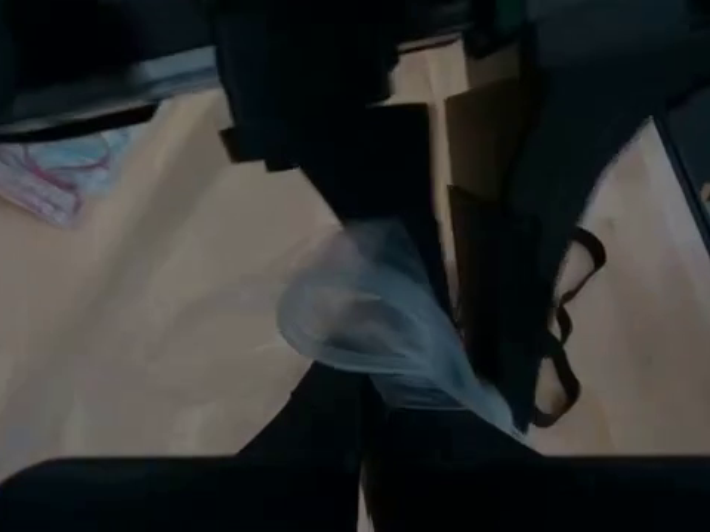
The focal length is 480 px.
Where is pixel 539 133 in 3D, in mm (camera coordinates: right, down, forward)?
(26, -19, 70)

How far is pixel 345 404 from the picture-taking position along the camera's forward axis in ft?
0.236

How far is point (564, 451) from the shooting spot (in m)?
0.368

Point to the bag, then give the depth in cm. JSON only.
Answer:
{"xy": [373, 314], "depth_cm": 8.7}

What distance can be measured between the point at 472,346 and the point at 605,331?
1.226 ft

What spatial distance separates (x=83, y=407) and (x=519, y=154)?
321mm

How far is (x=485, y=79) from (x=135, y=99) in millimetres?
60

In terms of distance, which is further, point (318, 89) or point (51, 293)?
point (51, 293)

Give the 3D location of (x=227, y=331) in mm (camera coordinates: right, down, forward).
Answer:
(-93, 48, 339)

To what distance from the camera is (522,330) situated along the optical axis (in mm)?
90

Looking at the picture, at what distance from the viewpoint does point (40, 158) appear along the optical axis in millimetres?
343

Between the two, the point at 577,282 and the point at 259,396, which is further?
the point at 577,282

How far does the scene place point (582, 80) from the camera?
64mm

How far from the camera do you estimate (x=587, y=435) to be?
0.377 meters

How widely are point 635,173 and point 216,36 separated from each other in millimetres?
526

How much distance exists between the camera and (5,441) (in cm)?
27.8

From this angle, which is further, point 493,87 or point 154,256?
point 154,256

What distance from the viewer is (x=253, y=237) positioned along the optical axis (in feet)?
1.221
